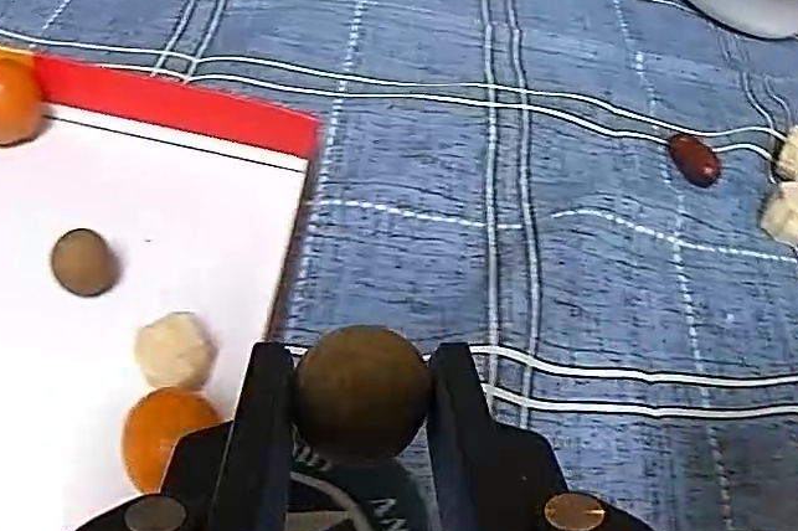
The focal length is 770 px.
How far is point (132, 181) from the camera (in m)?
0.291
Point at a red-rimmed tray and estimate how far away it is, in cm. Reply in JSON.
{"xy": [89, 89], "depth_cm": 30.4}
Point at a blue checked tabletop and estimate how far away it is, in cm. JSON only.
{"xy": [587, 66], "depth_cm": 39.2}
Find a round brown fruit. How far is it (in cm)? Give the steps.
Pixel: (361, 392)
Edges: (363, 326), (363, 459)
Size in pixels = 459 - 326 = 133 px
Actual size ~ 2.0 cm
Depth = focal length * actual size / size in pixels = 770 * 2.0 / 133 = 11.6 cm
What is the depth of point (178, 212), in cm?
28.4
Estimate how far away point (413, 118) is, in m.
0.343
